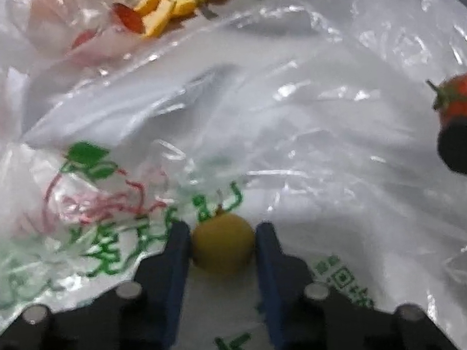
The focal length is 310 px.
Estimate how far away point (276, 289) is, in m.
0.082
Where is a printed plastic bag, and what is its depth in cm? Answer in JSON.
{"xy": [219, 327], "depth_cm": 10.9}
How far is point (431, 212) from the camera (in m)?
0.119
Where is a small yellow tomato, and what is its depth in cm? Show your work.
Location: (222, 245)
Opposite edges: (223, 212), (223, 275)
Span in pixels = 275 - 212 = 63 px
True span ≈ 2.4 cm
Depth = focal length · true span / span in pixels = 310 · 2.4 / 63 = 11.8 cm
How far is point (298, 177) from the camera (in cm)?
14.1
